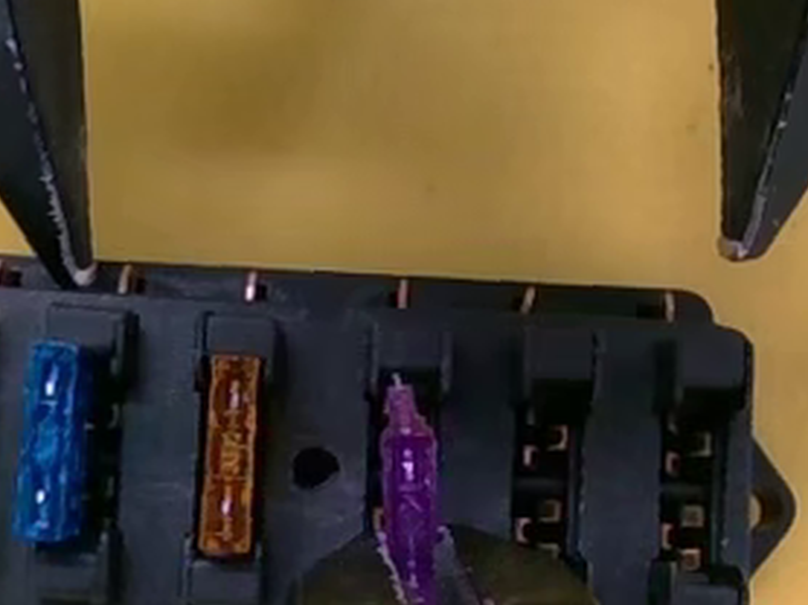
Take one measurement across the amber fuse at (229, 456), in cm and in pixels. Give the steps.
True size ≈ 2.2 cm
Endpoints: (223, 559), (235, 356)
Apparent size = √((235 - 223)² + (559 - 356)²) = 203 px
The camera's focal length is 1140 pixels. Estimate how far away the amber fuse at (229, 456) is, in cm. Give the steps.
Depth = focal length × true size / apparent size = 1140 × 2.2 / 203 = 12.4 cm
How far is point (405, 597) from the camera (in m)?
0.083
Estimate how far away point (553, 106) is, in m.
0.150
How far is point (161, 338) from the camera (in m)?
0.129
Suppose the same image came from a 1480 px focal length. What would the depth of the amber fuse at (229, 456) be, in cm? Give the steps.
Depth = focal length × true size / apparent size = 1480 × 2.2 / 203 = 16.0 cm
